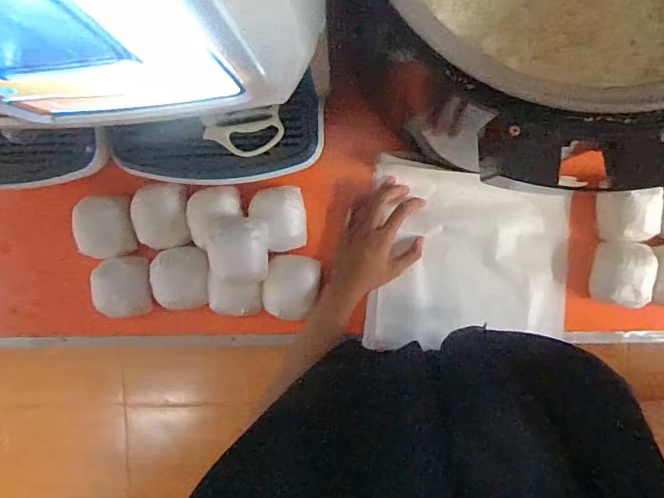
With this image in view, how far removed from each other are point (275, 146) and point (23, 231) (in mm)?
475

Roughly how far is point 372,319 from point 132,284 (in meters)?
0.329

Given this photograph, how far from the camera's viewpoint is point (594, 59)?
38.9cm

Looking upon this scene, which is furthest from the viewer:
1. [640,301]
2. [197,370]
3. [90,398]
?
[90,398]

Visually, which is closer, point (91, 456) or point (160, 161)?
point (160, 161)

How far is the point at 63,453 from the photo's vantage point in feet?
5.766

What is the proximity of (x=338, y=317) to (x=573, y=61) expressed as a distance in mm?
381

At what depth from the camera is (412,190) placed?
2.055 ft

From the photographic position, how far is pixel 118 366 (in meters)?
1.525

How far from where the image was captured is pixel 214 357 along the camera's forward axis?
1.438 metres

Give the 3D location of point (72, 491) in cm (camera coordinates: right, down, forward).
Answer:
(-100.8, 94.2, 181.8)

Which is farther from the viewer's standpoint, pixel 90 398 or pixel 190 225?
pixel 90 398

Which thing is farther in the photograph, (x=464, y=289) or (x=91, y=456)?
(x=91, y=456)

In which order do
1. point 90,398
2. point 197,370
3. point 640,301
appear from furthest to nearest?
point 90,398
point 197,370
point 640,301

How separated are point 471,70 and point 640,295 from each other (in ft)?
1.412

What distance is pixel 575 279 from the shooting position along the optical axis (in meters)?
0.739

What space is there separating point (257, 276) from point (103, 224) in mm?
226

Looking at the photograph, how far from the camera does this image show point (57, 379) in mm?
1612

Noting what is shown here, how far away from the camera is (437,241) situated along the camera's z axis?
62.6 cm

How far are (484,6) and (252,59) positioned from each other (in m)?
0.317

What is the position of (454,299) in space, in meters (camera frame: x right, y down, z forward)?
(0.169, 0.069, 0.625)

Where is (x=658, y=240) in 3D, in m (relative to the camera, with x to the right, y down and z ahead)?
(0.435, -0.012, 0.598)

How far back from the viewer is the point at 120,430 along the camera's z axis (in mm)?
1663
